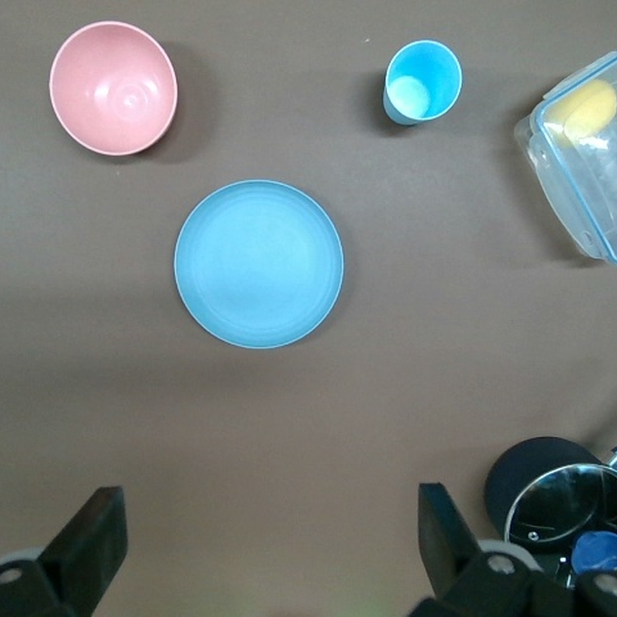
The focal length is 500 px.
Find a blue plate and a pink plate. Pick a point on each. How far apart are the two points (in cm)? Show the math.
Blue plate: at (259, 256), depth ≈ 61.0 cm
Pink plate: at (113, 84), depth ≈ 56.9 cm
Gap in the image plane ≈ 25.4 cm
Depth gap = 61.0 - 56.9 = 4.1 cm
Total distance = √(gap in the image plane² + depth gap²) = √(25.4² + 4.1²) = 25.7 cm
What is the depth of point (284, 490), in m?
0.662
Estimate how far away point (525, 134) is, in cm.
57.0
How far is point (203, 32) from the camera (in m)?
0.571
